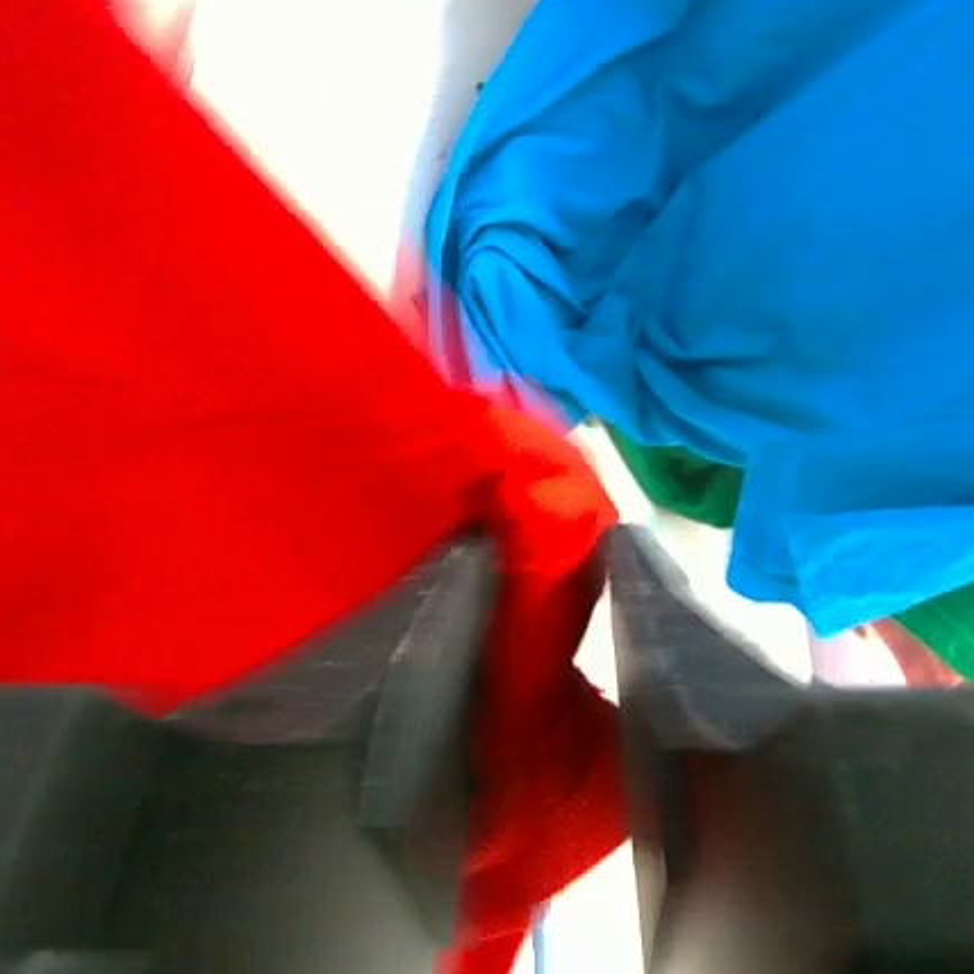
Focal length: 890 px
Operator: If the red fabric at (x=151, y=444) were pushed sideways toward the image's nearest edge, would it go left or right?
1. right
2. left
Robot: 2.
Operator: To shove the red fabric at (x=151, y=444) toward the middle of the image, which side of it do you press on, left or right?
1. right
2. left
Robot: 2.
